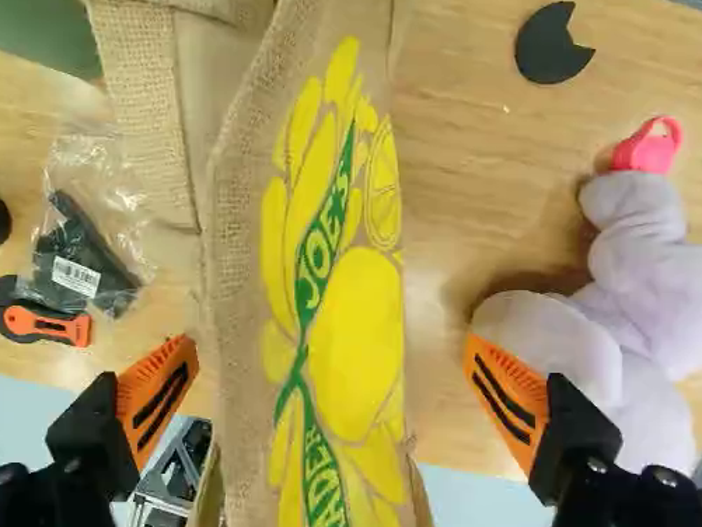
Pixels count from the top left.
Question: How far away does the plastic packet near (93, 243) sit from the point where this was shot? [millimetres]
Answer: About 382 mm.

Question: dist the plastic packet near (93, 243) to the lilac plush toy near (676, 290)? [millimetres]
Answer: About 597 mm.

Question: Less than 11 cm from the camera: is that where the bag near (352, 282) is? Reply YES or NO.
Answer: NO.

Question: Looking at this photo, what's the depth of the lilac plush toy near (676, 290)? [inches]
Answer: About 12.0 in.

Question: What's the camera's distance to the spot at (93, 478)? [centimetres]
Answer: About 9.6 cm.

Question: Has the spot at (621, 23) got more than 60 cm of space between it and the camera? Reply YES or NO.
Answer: NO.

